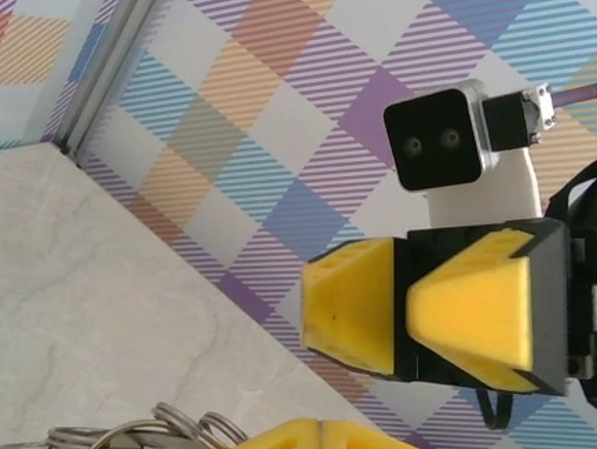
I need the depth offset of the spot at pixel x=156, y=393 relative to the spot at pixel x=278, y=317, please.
-10.1 inches.
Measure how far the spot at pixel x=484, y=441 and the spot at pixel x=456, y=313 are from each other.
26.1 inches.
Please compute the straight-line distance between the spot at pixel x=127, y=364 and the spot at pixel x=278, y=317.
11.2 inches.
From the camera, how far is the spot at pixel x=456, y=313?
6.0 inches.
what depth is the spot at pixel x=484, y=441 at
28.3 inches.
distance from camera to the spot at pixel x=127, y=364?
20.9 inches.
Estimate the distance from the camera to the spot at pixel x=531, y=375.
6.1 inches.
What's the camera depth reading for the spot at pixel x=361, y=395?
30.0 inches.
